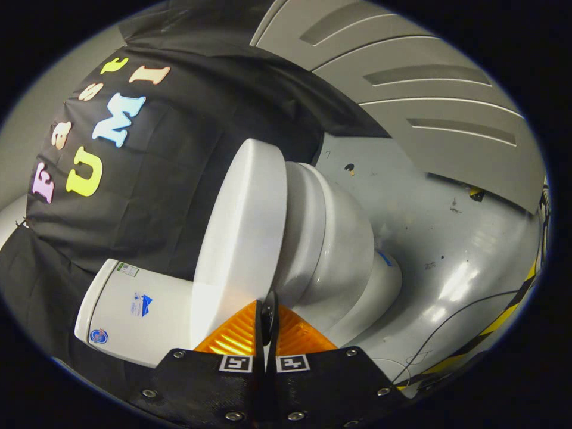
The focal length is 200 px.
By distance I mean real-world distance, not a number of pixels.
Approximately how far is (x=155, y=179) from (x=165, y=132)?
0.937ft

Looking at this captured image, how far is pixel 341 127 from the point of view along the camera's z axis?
849 millimetres

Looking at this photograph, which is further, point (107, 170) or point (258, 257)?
point (107, 170)

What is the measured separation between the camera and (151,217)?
86.7 centimetres

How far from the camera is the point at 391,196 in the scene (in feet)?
1.73

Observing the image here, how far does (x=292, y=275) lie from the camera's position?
5.21 inches

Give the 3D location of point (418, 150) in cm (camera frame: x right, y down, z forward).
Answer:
(28.7, -15.9, 32.6)

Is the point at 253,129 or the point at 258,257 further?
the point at 253,129

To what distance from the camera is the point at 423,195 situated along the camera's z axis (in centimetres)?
43.9

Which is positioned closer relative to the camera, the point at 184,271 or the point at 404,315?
the point at 404,315

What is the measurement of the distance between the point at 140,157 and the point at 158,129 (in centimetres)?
19.5

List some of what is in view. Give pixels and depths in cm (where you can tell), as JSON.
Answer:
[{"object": "thin cable", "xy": [469, 304]}, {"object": "toilet lid", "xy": [239, 239]}, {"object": "black cloth wall", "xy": [162, 179], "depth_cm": 83.8}]

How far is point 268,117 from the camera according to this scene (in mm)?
903

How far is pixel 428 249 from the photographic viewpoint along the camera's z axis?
37.7cm

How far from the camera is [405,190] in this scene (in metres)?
0.49

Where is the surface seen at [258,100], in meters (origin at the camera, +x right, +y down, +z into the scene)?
(-0.130, -0.698, 0.862)

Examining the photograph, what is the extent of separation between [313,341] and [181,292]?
0.44 m

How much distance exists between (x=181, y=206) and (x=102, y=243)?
63.2 cm
